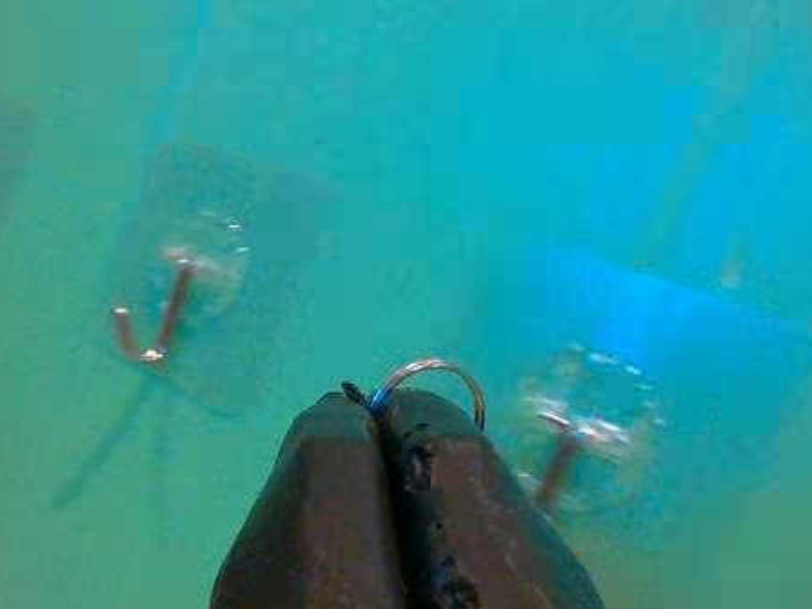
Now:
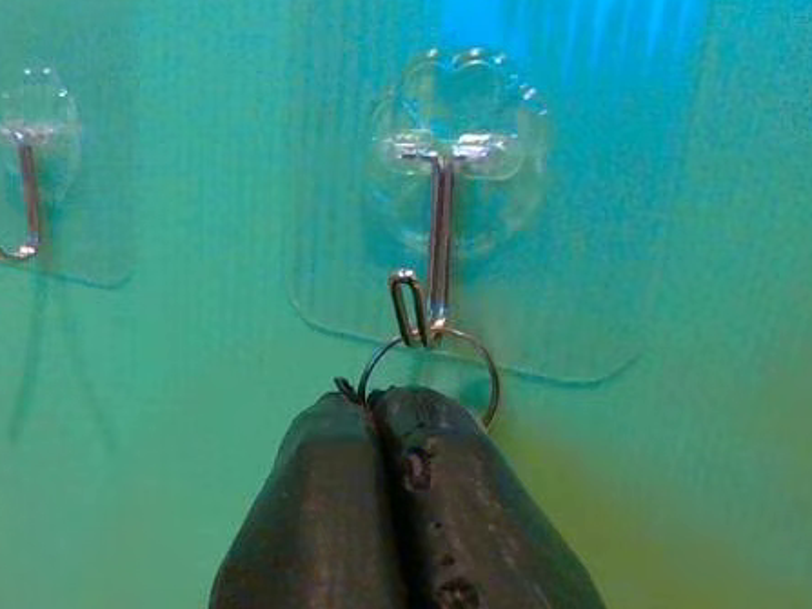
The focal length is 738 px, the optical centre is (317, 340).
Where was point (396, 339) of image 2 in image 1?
hidden
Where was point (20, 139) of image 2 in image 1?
[182, 263]
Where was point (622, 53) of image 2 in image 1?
[733, 408]
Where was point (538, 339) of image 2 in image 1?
[607, 594]
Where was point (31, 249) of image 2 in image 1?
[157, 355]
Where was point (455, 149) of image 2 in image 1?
[583, 426]
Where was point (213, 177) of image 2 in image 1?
[356, 363]
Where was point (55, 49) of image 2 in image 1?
[243, 207]
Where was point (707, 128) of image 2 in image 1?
[784, 485]
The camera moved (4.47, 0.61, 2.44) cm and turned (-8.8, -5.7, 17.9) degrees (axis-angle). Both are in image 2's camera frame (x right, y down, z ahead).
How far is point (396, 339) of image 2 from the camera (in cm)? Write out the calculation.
Same point in image 1: hidden, so can't triangulate
Estimated depth: about 13.1 cm
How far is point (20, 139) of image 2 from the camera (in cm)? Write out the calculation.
Same point in image 1: (182, 263)
Lens distortion: small
Without the rotation = (182, 263) rotated by (8.8, 5.7, -17.9) degrees = (219, 184)
Shift in x = 219 - 20 = 199 px
Pixels from centre = 219 - 317 = -98 px
Depth = (focal length * move right - pixels from centre * move ahead) / shift = (738 * 4.47 - (-98) * 2.44) / 199 = (3298.86 - (-239.12)) / 199 = 3537.98 / 199 = 17.8 cm
